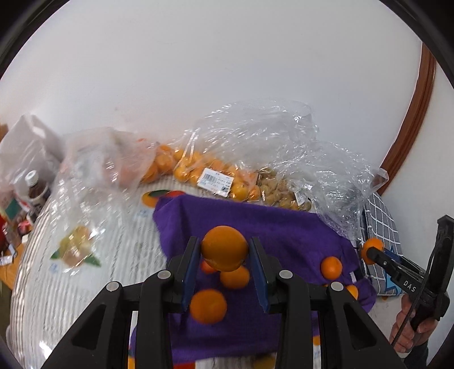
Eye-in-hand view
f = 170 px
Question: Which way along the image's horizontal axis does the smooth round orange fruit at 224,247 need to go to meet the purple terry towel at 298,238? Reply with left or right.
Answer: right

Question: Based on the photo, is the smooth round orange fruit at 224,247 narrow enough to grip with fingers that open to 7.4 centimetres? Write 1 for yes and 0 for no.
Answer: 1

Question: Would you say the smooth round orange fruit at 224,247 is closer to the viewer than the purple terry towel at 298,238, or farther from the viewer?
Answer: closer

